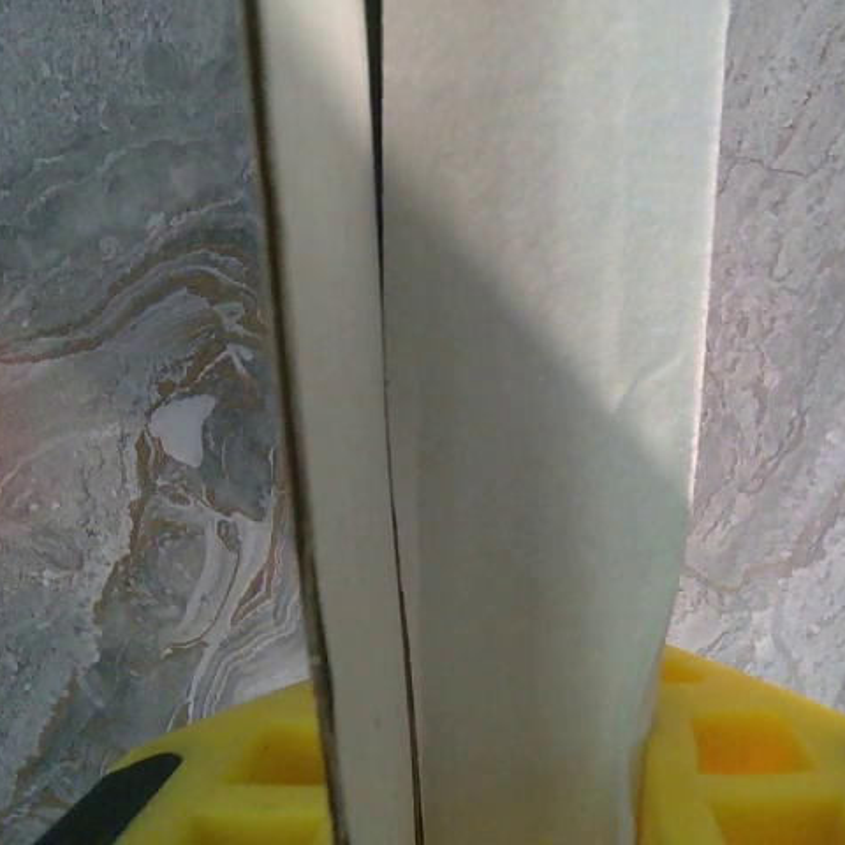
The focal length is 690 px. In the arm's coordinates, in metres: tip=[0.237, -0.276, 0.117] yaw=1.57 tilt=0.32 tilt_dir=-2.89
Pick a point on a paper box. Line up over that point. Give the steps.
Paper box: at (530, 440)
Spot straight below the gripper: (514, 683)
Gap right in the image: about 0.004 m
Gap up in the image: about 0.037 m
Image right, in the arm's axes = (cos(yaw), sin(yaw)) = (cos(1.57), sin(1.57)) = (0.001, 1.000)
Image up, in the arm's axes = (-sin(yaw), cos(yaw)) = (-1.000, 0.001)
Move = gap right * image right + gap up * image up = 0.004 * (0.001, 1.000) + 0.037 * (-1.000, 0.001) = (-0.037, 0.004) m
Goal = tip + move = (0.237, -0.276) + (-0.037, 0.004) = (0.200, -0.272) m
Length of the move = sqrt((-0.037)^2 + 0.004^2) = 0.037 m
Lined up before the move (within 0.02 m)? 0.037 >= 0.02, so no
